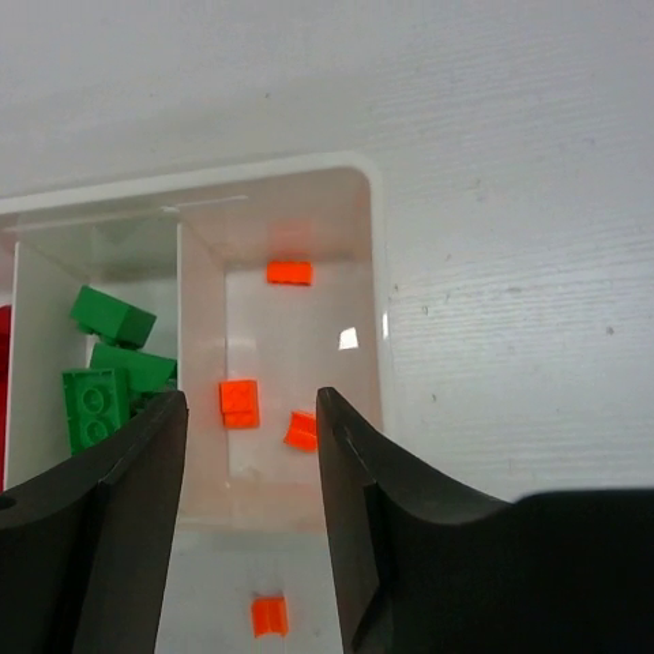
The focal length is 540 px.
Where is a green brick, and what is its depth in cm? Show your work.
Location: (150, 374)
Edges: (129, 386), (137, 351)
Apparent size = √((137 − 129)² + (386 − 351)²) = 36 px
True size ≈ 1.8 cm
Depth = focal length × true size ÷ apparent size = 540 × 1.8 ÷ 36 = 27.0 cm
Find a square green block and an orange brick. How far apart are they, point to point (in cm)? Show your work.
Square green block: pixel (117, 320), depth ≈ 27.5 cm
Orange brick: pixel (296, 273), depth ≈ 28.5 cm
Gap in the image plane ≈ 9.5 cm
Depth gap = 28.5 − 27.5 = 1.0 cm
Distance = √(gap in the image plane² + depth gap²) = √(9.5² + 1.0²) = 9.6 cm
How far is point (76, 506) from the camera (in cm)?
7.3
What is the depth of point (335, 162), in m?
0.20
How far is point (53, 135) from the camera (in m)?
0.35
